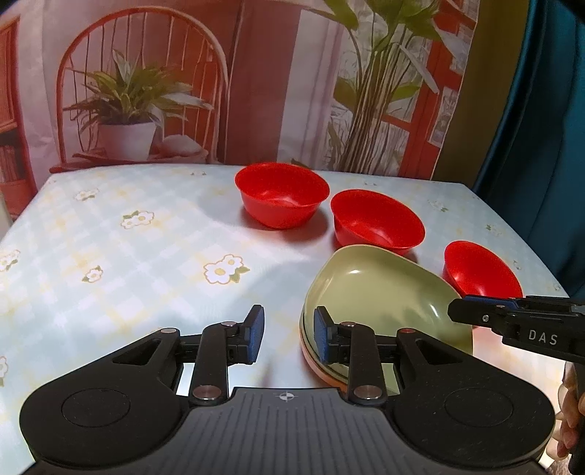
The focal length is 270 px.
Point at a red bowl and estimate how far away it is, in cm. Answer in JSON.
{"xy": [281, 195], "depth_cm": 37.9}
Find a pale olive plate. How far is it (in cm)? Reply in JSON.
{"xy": [368, 286], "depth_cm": 22.3}
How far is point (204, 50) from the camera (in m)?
0.394
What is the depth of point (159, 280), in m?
0.251
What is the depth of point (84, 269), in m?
0.240
